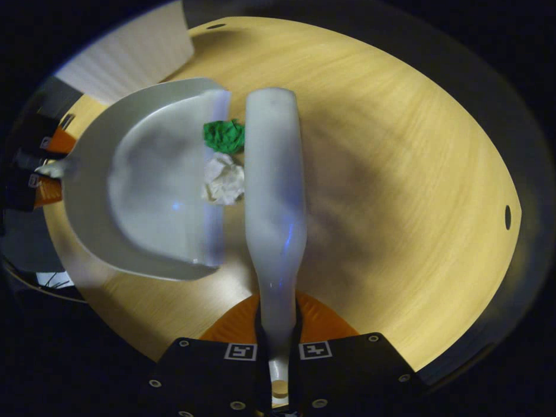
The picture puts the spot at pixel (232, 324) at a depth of 89 mm.
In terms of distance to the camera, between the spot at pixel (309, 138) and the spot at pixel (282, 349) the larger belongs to the spot at pixel (309, 138).
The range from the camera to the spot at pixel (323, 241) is 154 mm.
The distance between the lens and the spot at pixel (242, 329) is 85 mm.
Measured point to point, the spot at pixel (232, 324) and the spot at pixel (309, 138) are 177 mm apart.
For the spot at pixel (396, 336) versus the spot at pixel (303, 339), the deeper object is the spot at pixel (396, 336).
